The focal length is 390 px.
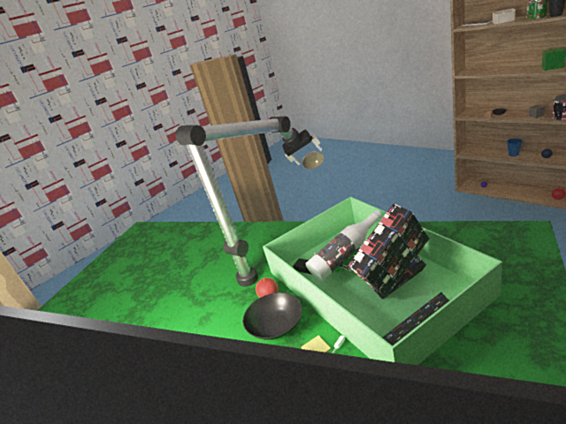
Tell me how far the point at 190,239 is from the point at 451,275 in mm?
1085

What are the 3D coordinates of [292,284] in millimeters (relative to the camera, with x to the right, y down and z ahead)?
(30, 237, 1279)

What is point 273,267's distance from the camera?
4.472ft

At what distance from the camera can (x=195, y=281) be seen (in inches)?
58.47

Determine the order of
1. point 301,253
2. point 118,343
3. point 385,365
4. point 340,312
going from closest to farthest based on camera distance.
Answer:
point 385,365, point 118,343, point 340,312, point 301,253

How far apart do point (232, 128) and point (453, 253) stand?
0.769 meters

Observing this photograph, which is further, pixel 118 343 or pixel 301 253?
pixel 301 253

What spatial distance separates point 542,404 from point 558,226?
2.251 m

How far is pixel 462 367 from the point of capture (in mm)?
935

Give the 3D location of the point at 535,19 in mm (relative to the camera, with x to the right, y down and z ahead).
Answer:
(1250, -953, 1951)

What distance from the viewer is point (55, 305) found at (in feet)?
5.164

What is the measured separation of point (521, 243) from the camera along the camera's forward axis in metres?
1.241

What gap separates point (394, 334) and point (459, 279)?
31.5 cm

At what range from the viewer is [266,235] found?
1639mm

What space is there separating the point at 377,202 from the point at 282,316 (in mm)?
1842

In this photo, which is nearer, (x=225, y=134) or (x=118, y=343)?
(x=118, y=343)

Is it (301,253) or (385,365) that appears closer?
(385,365)

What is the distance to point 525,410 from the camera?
0.382 metres

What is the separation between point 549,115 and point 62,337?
8.288 feet

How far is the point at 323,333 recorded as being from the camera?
44.23 inches

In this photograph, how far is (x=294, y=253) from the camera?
1438mm

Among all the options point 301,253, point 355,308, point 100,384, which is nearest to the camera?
point 100,384

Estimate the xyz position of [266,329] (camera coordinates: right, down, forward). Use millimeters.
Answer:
(-49, 354, 1182)
